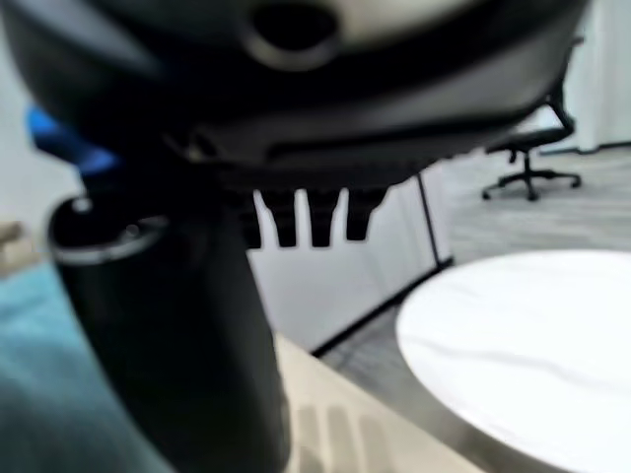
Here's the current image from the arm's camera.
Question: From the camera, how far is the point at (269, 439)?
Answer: Looks like 7.6cm.

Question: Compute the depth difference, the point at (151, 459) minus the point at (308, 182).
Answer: The point at (151, 459) sits 8.7cm further back.

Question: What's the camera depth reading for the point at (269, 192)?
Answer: I'd estimate 9.0cm.

